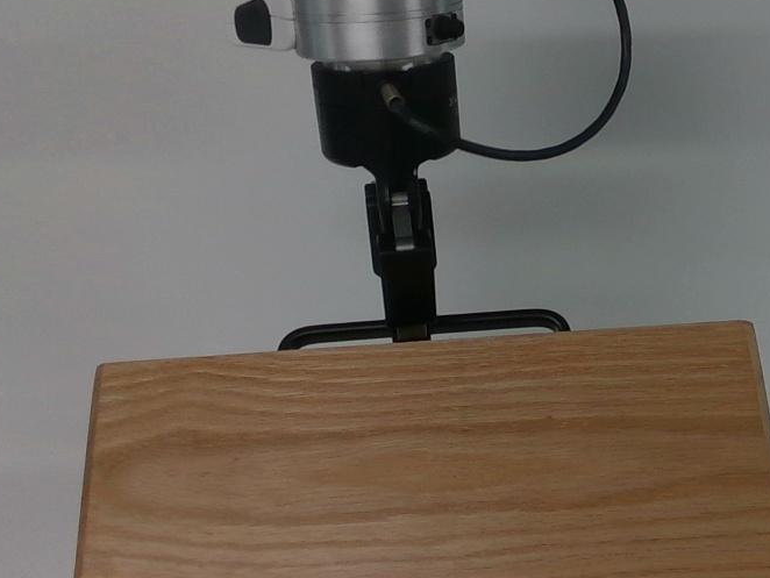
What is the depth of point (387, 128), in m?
0.519
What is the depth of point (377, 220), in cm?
55.1
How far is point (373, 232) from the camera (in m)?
0.552
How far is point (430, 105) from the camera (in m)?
0.525
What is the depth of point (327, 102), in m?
0.526
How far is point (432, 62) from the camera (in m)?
0.556
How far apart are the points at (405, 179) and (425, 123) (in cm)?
3.0
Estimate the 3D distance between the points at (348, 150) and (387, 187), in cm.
2.7
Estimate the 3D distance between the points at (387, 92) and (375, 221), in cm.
6.8
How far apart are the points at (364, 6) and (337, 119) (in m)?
0.061
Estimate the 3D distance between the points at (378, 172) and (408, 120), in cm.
3.1
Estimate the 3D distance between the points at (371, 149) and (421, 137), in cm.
2.6
